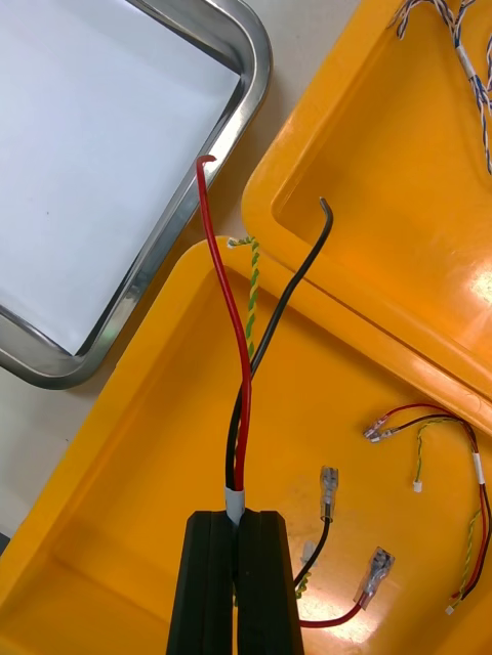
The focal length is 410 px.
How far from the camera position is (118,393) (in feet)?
0.727

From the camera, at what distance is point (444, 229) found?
0.854 feet

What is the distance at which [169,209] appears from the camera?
0.263 m

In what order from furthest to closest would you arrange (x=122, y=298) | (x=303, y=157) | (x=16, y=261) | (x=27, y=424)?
(x=27, y=424), (x=16, y=261), (x=122, y=298), (x=303, y=157)

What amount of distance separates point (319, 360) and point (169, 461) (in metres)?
0.132

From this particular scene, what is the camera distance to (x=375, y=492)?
29.4 cm

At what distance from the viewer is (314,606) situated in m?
0.314

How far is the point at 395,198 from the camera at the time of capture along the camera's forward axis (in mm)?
258

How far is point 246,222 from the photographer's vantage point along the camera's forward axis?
7.95 inches

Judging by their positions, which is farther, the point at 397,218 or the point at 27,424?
the point at 27,424

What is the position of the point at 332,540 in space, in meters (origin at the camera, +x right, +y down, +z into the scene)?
(0.072, 0.161, 0.303)

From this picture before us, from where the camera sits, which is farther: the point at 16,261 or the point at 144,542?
the point at 144,542

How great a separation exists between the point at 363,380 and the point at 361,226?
0.104m

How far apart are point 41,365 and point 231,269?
145 millimetres

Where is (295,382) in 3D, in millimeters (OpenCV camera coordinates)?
(41, 38, 282)

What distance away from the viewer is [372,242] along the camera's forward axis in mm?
264

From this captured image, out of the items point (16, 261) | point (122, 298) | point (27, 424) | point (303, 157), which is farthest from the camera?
point (27, 424)

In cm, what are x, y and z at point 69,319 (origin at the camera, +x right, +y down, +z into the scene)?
(-11.6, -0.5, 28.0)

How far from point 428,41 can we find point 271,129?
4.17 inches

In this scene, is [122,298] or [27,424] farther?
[27,424]

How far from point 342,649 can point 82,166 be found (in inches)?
16.22

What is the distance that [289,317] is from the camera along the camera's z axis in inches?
10.82

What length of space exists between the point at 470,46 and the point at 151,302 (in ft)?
0.828
